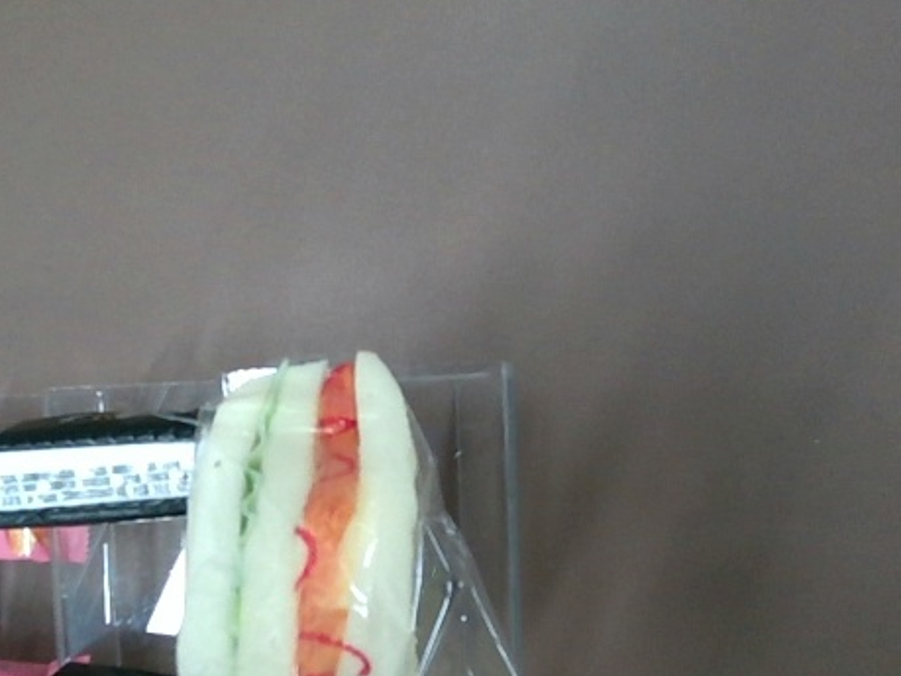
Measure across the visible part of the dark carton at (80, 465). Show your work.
Actual span ≈ 3.3 cm
Edges: (79, 415), (83, 525)
Span in the image = sqrt((83 - 79)^2 + (525 - 415)^2) = 110 px
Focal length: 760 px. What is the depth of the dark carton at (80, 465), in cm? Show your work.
Distance from the camera = focal length * actual span / span in the image = 760 * 3.3 / 110 = 22.8 cm
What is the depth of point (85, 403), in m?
0.361
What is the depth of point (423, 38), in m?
0.341
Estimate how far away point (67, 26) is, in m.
0.357
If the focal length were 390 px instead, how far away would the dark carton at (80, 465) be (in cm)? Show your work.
Distance from the camera = focal length * actual span / span in the image = 390 * 3.3 / 110 = 11.7 cm
